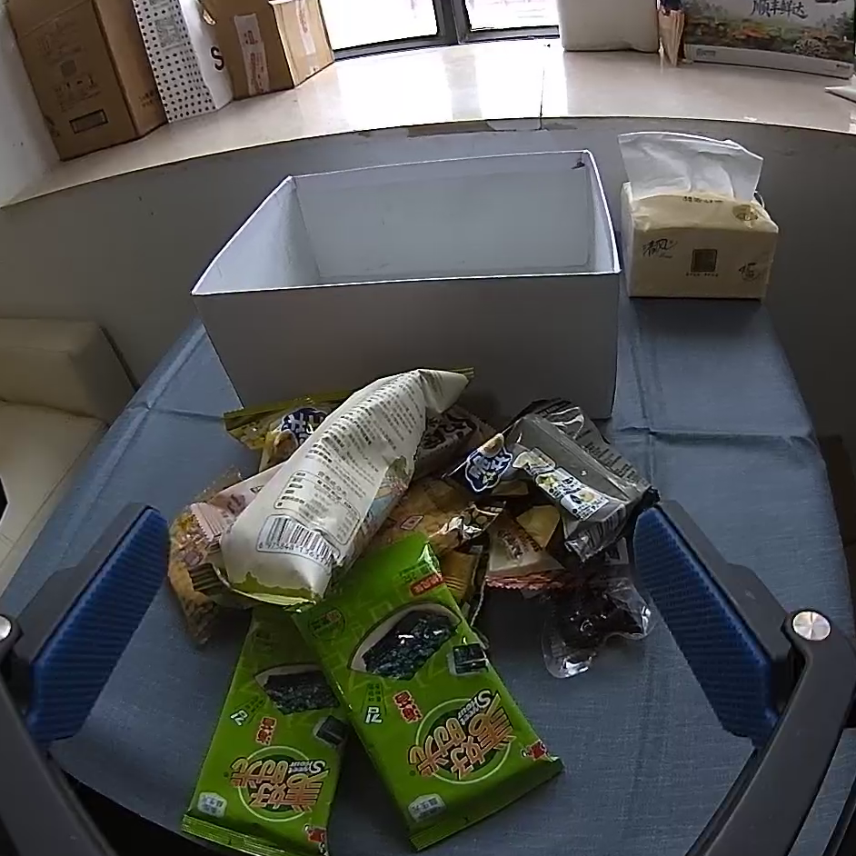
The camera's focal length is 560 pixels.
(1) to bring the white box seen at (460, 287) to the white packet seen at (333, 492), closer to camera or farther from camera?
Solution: Closer
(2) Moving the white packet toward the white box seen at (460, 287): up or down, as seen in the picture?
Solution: Up
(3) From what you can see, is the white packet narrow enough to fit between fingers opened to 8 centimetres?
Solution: Yes
